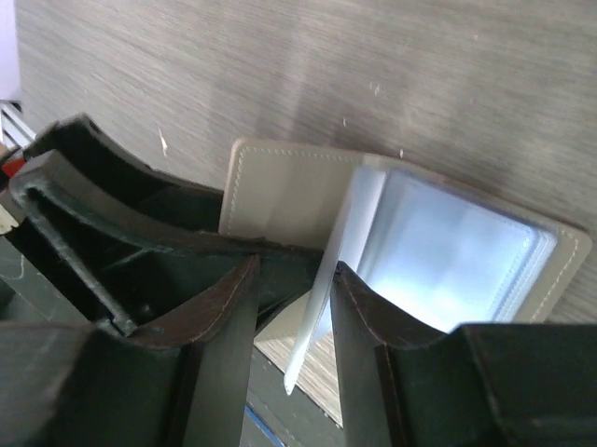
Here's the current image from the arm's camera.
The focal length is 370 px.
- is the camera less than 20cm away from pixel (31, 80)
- Nope
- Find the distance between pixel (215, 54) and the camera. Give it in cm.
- 23.2cm
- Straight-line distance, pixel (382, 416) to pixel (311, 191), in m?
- 0.098m
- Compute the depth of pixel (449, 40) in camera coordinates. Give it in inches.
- 5.8in
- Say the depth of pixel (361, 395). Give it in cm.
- 7.5cm
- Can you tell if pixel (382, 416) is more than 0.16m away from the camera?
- Nope
